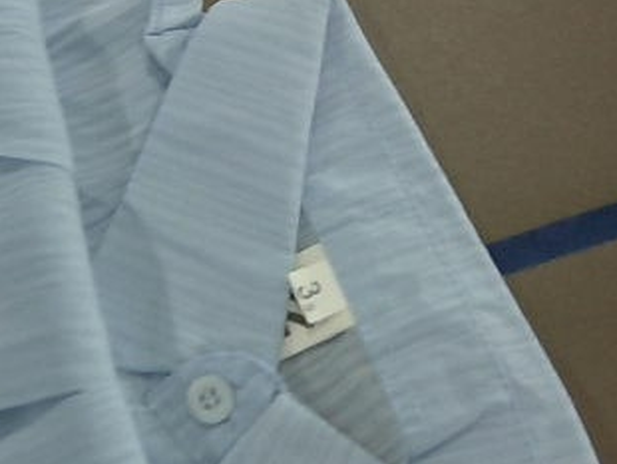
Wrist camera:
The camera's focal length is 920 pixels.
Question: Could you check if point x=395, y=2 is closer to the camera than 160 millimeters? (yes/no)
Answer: No

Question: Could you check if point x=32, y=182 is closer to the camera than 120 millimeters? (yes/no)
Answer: No

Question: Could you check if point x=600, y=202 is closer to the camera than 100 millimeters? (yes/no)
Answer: No

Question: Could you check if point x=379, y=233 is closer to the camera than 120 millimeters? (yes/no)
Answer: No

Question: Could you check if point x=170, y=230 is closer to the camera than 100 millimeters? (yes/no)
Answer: No

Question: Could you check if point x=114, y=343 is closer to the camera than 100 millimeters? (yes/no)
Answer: No

